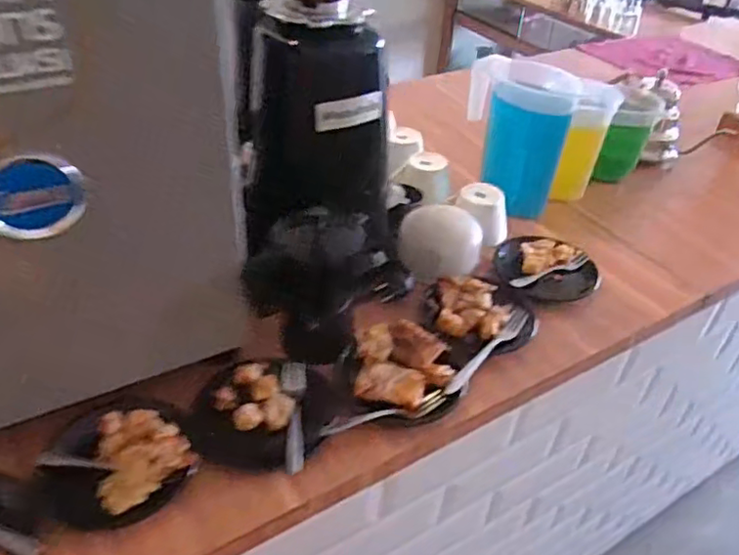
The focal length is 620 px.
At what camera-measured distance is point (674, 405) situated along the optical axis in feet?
3.63

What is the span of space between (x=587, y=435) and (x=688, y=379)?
25.2 centimetres

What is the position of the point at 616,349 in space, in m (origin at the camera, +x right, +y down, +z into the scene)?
(0.312, 0.091, 0.782)

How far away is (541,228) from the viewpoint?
0.96 m

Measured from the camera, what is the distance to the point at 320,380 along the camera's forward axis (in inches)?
27.10

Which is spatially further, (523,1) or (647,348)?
(523,1)

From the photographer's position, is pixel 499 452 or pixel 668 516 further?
pixel 668 516

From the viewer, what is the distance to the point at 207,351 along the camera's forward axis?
2.281 ft

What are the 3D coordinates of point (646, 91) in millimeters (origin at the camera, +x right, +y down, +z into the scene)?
(479, -322, 1069)

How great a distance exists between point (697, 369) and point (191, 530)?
33.45 inches

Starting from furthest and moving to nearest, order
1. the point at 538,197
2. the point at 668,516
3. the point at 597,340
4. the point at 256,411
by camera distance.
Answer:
the point at 668,516 → the point at 538,197 → the point at 597,340 → the point at 256,411

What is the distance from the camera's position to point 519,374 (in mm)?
708

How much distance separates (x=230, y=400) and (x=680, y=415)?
2.953ft

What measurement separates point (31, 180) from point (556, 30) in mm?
2073

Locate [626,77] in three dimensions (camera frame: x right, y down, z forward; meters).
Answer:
(0.471, -0.367, 1.137)

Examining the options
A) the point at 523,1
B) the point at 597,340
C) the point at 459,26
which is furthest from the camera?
the point at 459,26

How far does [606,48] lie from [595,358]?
1.25 meters

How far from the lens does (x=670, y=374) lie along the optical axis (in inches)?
38.71

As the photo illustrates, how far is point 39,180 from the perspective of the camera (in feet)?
1.52

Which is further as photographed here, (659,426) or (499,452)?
(659,426)

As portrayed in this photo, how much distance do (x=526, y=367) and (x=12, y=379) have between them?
1.794 feet

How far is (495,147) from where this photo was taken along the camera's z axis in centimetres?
93.6

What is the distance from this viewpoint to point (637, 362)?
863mm
